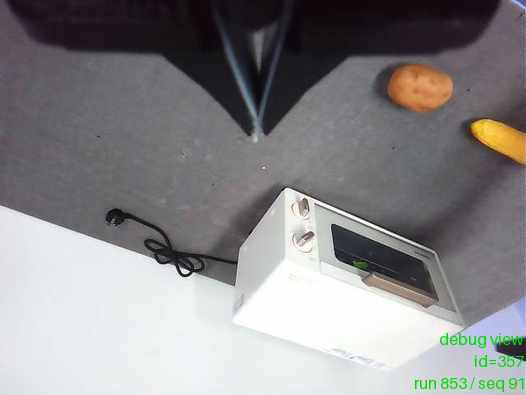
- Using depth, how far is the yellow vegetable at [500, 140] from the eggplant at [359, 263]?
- 294 millimetres.
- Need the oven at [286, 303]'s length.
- 423 millimetres.
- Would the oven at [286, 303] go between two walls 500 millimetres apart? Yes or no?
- Yes.
